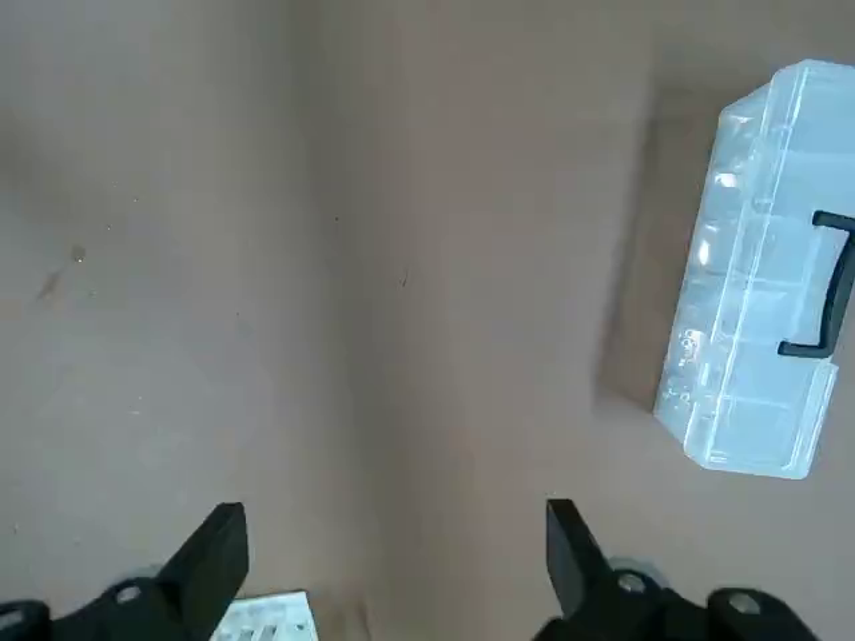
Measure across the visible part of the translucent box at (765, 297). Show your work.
Actual size ≈ 36.5 cm
Edge pixels: (728, 469), (818, 62)
Size in pixels = √((818 − 728)² + (469 − 62)²) = 417 px
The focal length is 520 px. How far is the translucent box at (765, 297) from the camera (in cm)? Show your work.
Distance = focal length × actual size / size in pixels = 520 × 36.5 / 417 = 45.5 cm
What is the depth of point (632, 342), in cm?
57.9
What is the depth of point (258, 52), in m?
0.538
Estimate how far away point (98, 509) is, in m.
0.630
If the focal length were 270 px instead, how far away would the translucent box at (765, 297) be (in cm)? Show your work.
Distance = focal length × actual size / size in pixels = 270 × 36.5 / 417 = 23.6 cm
